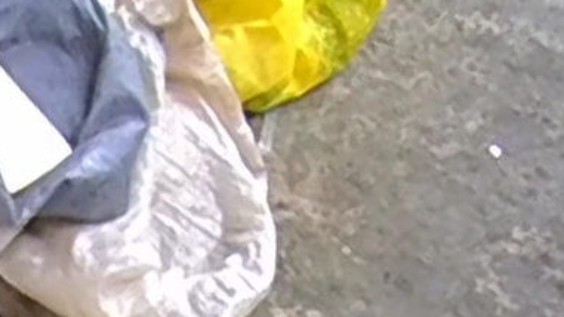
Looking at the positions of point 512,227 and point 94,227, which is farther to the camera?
point 512,227

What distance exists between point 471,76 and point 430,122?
109 millimetres

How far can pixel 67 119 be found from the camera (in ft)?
2.910

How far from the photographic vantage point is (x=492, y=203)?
108.7 cm

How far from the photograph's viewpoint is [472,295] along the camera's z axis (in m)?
0.997

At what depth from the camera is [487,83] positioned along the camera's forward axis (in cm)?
123.6

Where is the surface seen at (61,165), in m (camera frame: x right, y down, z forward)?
(-0.166, 0.005, 0.831)

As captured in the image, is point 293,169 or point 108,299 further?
point 293,169

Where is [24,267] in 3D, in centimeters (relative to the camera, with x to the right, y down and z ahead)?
(-19.7, 8.3, 84.5)

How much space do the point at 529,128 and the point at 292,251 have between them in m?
0.326

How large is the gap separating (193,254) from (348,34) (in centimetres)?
34.6

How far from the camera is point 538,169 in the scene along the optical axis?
1.137 m

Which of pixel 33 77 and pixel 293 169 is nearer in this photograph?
pixel 33 77

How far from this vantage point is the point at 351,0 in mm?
1179

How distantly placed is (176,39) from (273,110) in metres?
0.171

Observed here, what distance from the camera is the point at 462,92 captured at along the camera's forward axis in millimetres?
1220

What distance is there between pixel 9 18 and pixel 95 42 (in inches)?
2.89

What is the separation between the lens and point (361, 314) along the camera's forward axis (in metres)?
0.961

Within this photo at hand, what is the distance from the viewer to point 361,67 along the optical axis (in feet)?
4.079

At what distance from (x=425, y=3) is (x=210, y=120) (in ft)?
1.440

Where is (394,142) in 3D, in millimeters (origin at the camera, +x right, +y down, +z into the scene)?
(115, -16, 1139)
